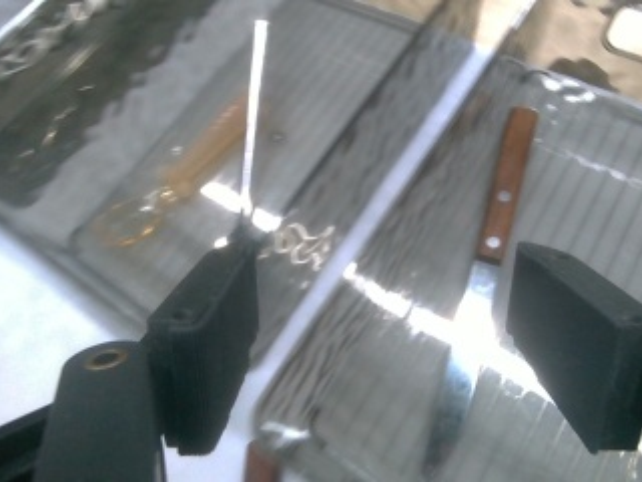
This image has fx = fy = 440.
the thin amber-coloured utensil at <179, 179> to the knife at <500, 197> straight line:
187 millimeters
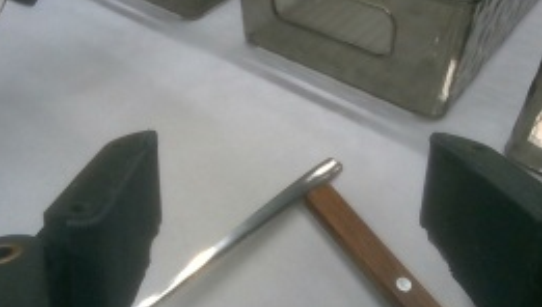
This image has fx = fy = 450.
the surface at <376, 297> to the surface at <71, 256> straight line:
155 millimeters
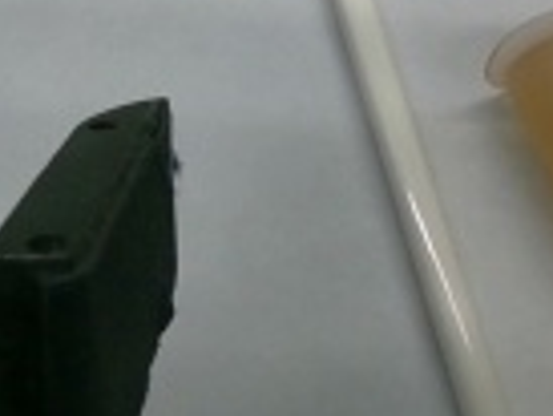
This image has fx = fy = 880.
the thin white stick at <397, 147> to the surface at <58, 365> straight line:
90 millimeters
